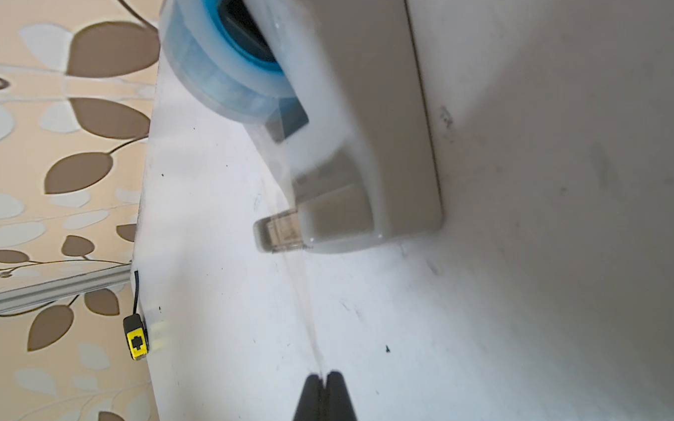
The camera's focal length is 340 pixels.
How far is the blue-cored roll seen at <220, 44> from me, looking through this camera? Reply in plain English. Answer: Roughly 8.9 cm from the viewpoint.
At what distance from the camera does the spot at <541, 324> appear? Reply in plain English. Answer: The camera is 9.2 cm from the spot at <541, 324>.
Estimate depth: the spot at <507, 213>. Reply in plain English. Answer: Somewhere near 9.4 cm.
